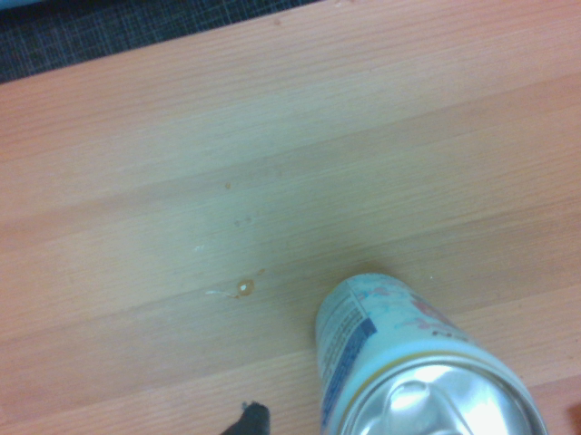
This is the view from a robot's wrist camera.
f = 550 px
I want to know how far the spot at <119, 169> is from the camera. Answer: About 26.4 centimeters
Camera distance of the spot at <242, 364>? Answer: About 26.5 centimeters
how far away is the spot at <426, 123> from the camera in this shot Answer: About 26.3 centimeters
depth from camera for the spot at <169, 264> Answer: About 26.5 centimeters
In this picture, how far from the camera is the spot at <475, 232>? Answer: About 26.3 centimeters
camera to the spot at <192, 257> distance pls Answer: About 26.5 centimeters
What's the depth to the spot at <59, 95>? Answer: About 26.3 centimeters
